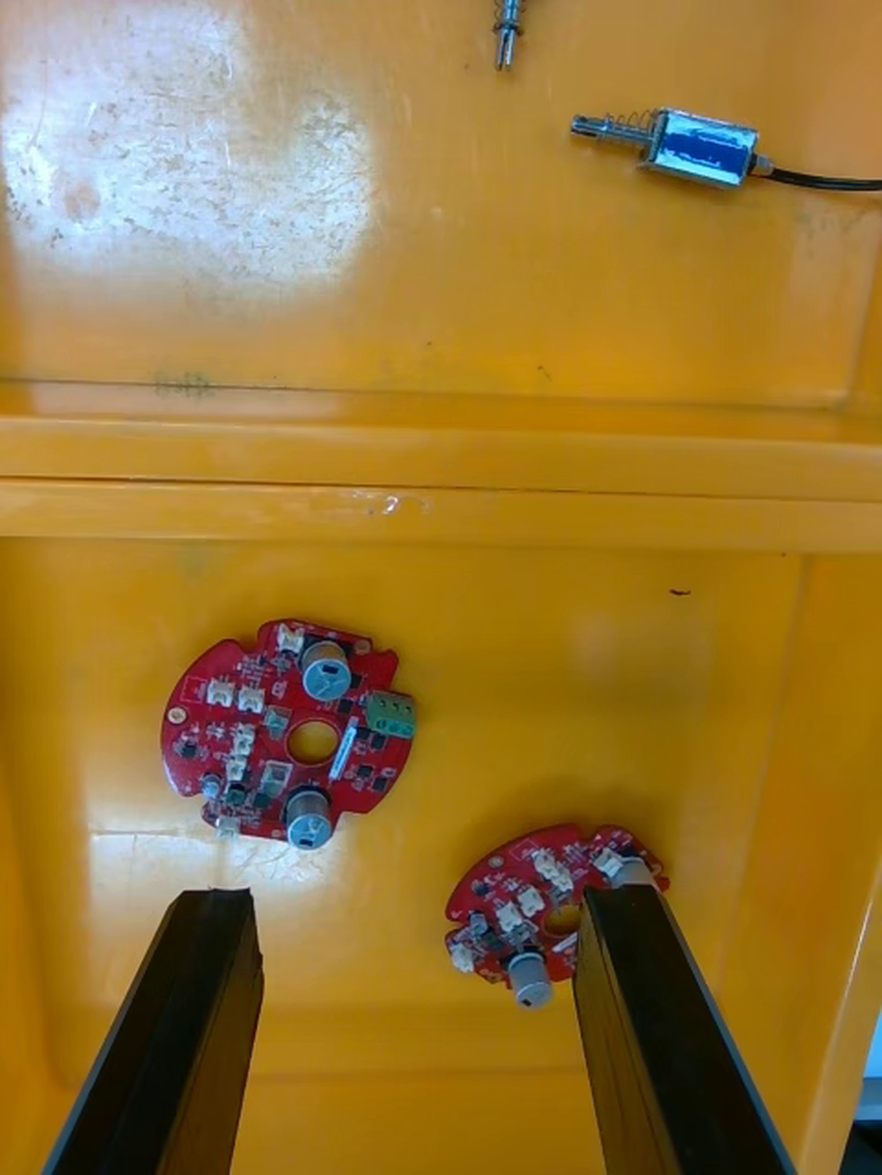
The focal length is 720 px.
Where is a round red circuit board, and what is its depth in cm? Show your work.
Position in the image: (230, 727)
Edge pixels: (164, 758), (407, 697)
Size in the image = √((407 - 164)² + (758 - 697)²) = 251 px
Real size ≈ 9.1 cm
Distance = focal length × real size / size in the image = 720 × 9.1 / 251 = 26.1 cm
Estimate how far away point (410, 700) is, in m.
0.271
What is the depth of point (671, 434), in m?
0.192
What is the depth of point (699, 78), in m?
0.218
